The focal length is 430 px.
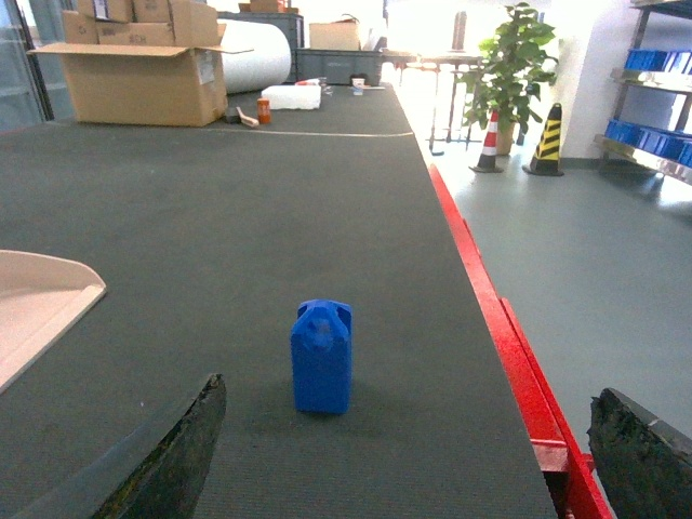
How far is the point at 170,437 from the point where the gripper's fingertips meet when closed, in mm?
49

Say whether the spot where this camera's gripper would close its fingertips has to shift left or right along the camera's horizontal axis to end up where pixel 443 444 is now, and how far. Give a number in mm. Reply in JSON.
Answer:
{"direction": "right", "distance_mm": 63}

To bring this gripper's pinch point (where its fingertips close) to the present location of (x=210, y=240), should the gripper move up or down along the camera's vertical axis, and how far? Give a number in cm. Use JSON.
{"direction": "up", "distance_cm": 6.6}

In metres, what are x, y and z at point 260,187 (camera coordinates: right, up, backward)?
(-0.200, 0.174, -0.940)

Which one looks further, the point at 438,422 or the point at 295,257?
the point at 295,257

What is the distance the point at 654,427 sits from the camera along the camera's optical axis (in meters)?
0.094

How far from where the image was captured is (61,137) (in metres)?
1.341

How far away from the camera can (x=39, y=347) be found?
0.434 metres

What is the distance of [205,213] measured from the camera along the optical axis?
0.797 m

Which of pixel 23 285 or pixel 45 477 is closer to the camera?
pixel 45 477

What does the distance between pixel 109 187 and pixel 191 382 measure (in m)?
0.692

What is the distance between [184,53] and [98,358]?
1295 millimetres

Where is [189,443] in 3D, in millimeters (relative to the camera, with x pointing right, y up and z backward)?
(-32, -35, -84)

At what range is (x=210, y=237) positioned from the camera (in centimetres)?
70.3

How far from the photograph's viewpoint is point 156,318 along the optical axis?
1.620ft

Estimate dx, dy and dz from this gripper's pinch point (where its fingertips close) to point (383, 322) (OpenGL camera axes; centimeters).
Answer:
(2.6, -4.0, -39.1)

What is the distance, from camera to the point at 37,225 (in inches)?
28.70

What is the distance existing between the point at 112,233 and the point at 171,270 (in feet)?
0.629

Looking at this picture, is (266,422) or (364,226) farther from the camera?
(364,226)

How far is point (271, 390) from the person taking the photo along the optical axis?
0.390 meters

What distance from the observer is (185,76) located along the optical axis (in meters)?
1.445

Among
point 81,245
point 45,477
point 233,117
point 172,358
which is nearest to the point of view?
point 45,477

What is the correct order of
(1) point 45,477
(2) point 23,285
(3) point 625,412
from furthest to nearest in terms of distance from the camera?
(2) point 23,285 → (1) point 45,477 → (3) point 625,412

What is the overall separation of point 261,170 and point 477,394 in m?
0.816

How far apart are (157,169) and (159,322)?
68.0cm

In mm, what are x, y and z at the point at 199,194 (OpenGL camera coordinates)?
(-316, 152, -895)

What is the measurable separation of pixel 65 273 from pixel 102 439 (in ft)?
0.910
